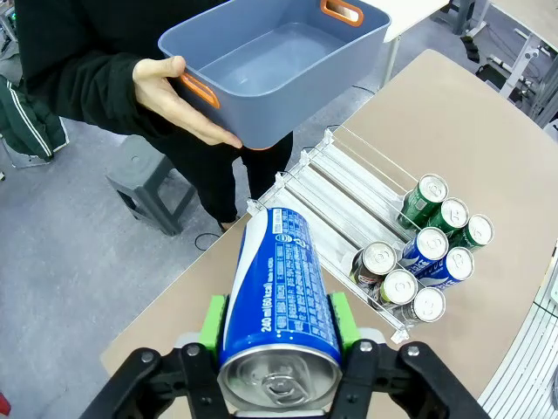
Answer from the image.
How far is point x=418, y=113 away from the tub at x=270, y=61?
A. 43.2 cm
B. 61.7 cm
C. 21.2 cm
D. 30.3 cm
A
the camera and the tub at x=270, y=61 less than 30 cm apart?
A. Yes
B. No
B
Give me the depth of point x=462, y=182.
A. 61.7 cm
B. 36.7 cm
A
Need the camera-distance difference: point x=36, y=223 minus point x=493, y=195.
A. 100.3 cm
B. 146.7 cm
A
